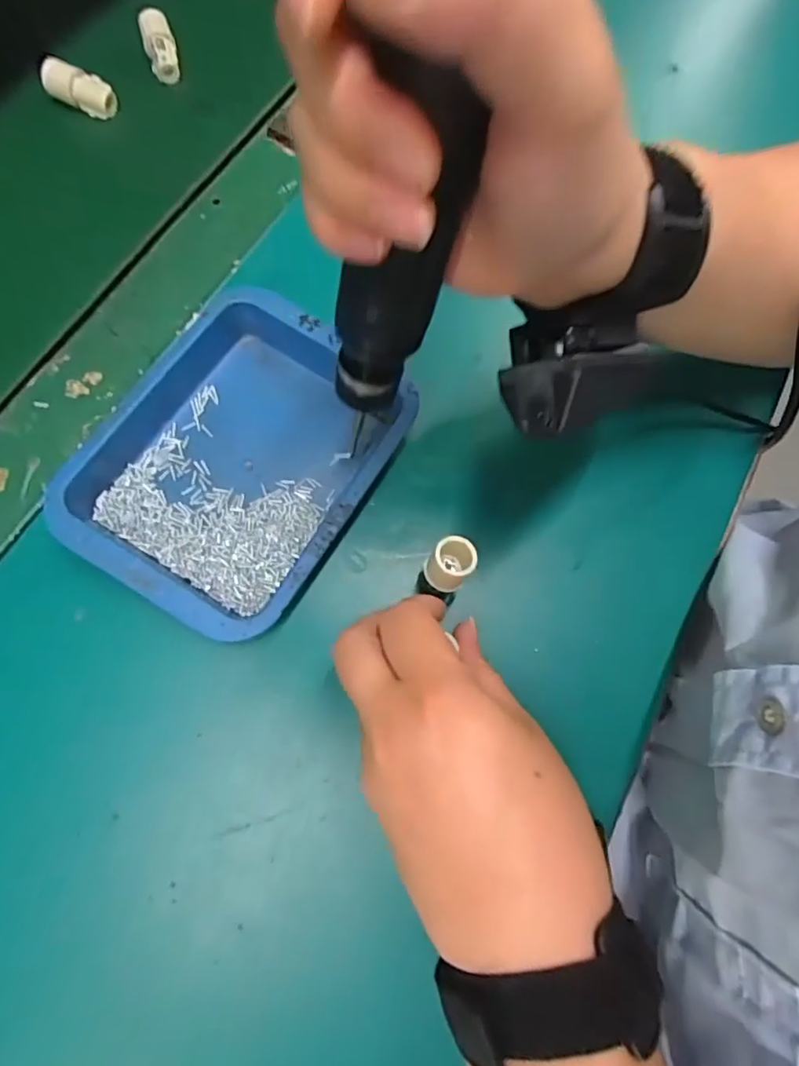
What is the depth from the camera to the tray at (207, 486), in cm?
28.1
